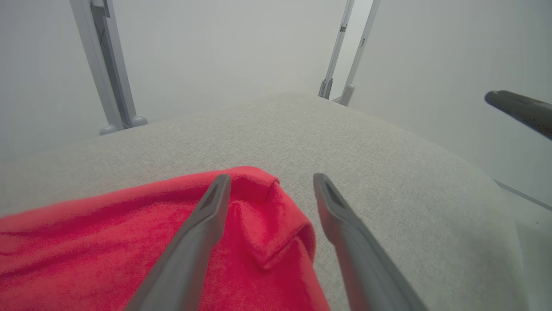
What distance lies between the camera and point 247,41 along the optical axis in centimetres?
70.8

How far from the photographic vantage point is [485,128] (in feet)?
2.587

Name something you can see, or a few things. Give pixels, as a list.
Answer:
- red garment (255, 241)

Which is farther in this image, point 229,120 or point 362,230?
point 229,120

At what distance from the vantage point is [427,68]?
0.859m

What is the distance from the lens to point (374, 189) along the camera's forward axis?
259 millimetres

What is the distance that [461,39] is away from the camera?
0.750 metres

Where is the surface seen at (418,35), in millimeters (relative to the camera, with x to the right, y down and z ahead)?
(580, -529, 842)

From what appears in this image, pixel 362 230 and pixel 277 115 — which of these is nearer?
pixel 362 230

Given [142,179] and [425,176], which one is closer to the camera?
[142,179]

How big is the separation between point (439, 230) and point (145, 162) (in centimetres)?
33.6

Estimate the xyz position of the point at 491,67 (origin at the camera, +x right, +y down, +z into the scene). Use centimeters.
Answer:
(76.8, -34.8, 71.8)

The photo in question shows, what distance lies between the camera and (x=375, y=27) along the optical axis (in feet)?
3.093

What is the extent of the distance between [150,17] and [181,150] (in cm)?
43.1

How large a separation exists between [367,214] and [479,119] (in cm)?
92.3

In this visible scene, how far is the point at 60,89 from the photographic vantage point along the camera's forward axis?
16.51 inches

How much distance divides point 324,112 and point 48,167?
0.428 meters

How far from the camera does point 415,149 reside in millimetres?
373
